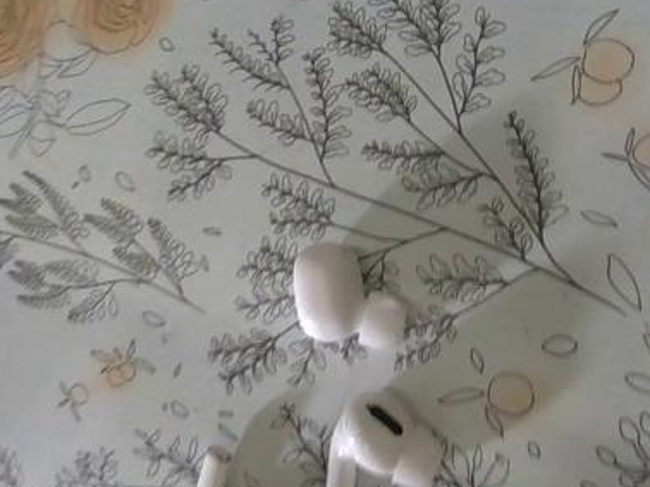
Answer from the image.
Pixel 404,312 and pixel 313,284: distance? (in metres) Round it.
Answer: roughly 0.02 m
Say the depth of pixel 337,50. (in metres) Round it.
Answer: roughly 0.16 m
Give the 3D distance separating pixel 122,85 and pixel 472,355. (in metres) Round it.
Answer: roughly 0.11 m
